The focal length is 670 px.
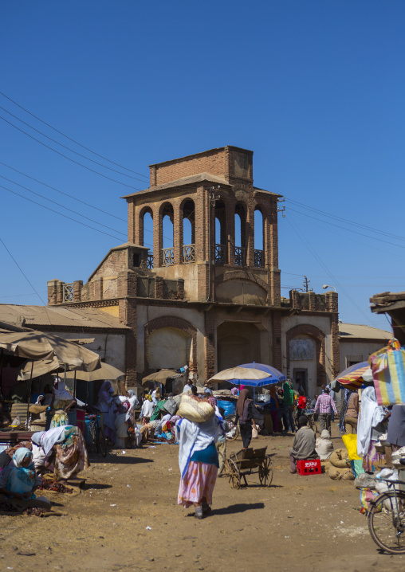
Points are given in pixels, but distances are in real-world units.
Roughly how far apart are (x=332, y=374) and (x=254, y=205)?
33.4ft

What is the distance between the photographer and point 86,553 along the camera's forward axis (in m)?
7.67

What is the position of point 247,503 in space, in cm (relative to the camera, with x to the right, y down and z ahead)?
(73, 353, 1083)

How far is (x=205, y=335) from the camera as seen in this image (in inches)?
1198

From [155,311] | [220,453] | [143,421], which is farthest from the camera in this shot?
[155,311]

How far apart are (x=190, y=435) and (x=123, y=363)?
17.9 meters

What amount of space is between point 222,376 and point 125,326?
6528 mm

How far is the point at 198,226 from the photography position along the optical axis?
31.1 meters

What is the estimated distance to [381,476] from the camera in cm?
775

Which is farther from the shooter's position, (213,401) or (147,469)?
(213,401)

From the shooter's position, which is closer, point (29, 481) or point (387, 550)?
point (387, 550)

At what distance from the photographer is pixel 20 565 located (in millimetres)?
7004

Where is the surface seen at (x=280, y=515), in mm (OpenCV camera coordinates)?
(1133, 3353, 9719)

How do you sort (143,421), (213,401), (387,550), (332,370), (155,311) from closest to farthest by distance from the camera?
(387,550)
(213,401)
(143,421)
(155,311)
(332,370)

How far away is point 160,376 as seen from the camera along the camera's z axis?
26.6 meters

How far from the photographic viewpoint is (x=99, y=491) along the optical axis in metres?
11.7

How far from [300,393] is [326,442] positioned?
12.3 m

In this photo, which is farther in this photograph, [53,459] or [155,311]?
[155,311]

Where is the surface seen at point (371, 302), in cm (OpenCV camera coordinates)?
(224, 22, 880)

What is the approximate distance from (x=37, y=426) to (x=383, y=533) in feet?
27.7

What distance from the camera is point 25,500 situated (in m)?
9.38

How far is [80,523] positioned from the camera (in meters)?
9.07

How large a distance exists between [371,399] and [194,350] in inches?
753
